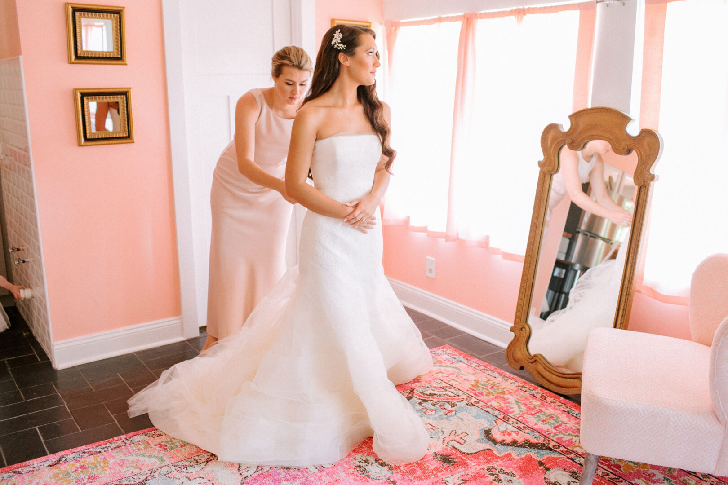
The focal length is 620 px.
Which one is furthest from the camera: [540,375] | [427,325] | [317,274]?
[427,325]

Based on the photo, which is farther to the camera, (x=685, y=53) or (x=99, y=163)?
(x=99, y=163)

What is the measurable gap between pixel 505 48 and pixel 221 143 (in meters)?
1.85

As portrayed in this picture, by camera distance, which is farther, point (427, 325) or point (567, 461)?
point (427, 325)

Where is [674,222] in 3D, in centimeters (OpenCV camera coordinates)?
(143, -9, 286)

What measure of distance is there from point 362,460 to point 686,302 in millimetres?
1640

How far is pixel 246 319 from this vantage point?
3.29 metres

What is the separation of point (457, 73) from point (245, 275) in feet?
5.79

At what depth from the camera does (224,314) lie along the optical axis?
3.37 m

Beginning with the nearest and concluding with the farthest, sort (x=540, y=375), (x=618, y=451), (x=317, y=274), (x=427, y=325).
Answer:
(x=618, y=451)
(x=317, y=274)
(x=540, y=375)
(x=427, y=325)

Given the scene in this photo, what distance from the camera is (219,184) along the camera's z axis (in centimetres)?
329

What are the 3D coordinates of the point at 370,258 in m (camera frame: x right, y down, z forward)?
(0.03, 0.07, 2.73)

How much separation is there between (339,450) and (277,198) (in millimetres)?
1382

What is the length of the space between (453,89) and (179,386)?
7.97 feet

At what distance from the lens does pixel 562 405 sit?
3.04m

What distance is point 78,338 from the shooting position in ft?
11.6

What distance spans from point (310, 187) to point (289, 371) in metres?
0.76

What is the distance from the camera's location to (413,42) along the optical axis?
14.0 feet

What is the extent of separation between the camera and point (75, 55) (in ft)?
10.7

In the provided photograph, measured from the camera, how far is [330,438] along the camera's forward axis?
256 cm

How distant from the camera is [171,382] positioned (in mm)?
2984

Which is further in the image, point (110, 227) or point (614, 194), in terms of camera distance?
point (110, 227)

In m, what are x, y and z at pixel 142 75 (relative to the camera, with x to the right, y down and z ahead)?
(-1.25, -0.95, 3.50)
